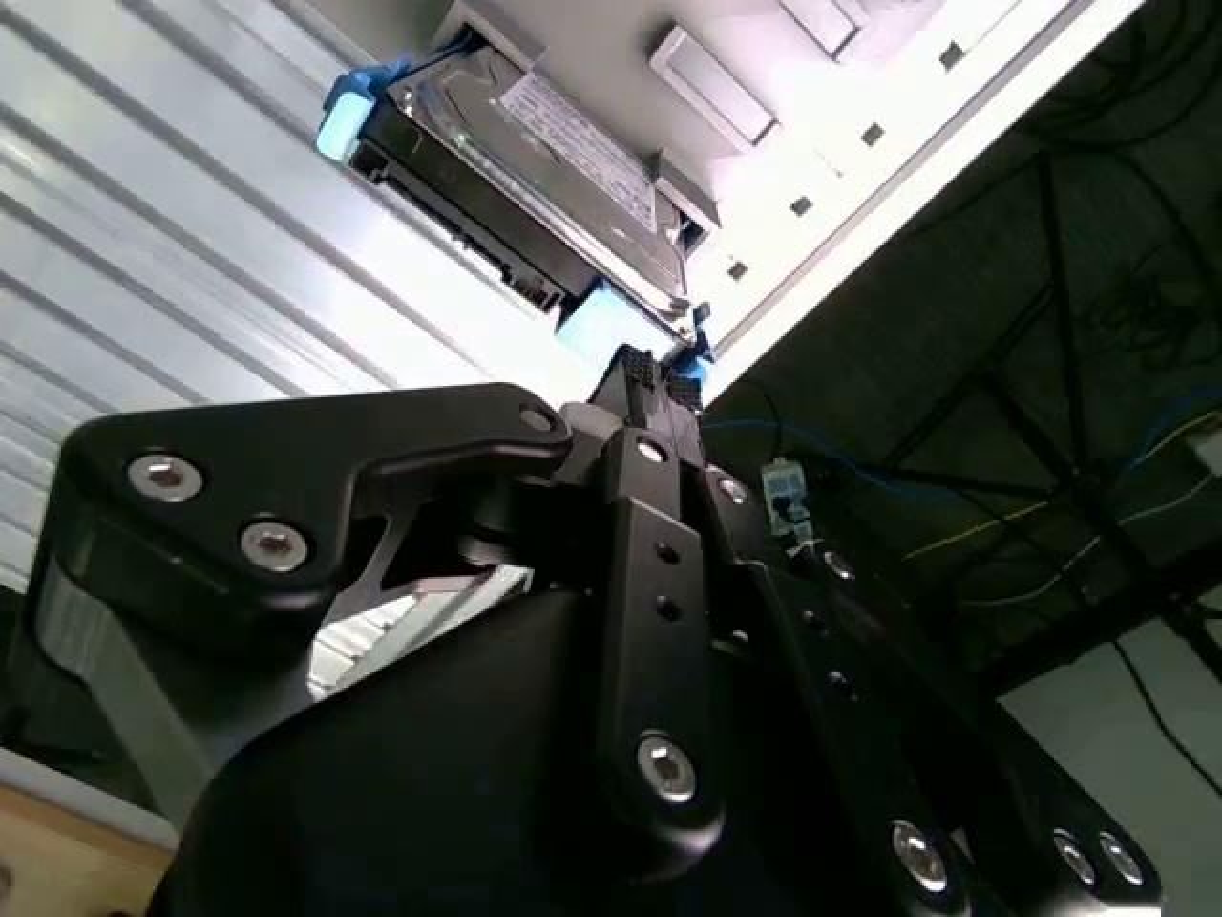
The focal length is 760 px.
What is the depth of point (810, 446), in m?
1.340
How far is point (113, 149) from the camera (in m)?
0.332
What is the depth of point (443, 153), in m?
0.181
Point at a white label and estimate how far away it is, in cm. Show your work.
Location: (531, 100)
Endpoints: (514, 85), (653, 202)
Size in the image = √((653 − 514)² + (202 − 85)²) = 182 px
True size ≈ 6.0 cm
Depth = focal length × true size ÷ size in the image = 760 × 6.0 ÷ 182 = 25.1 cm
